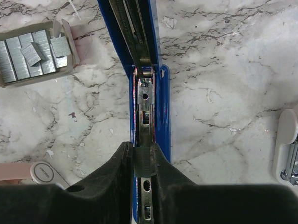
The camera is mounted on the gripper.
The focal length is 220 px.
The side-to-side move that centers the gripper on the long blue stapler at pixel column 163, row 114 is 16 mm to the right.
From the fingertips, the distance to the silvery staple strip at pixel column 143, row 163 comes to 13 mm.
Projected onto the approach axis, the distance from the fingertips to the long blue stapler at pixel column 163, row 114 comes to 34 mm.
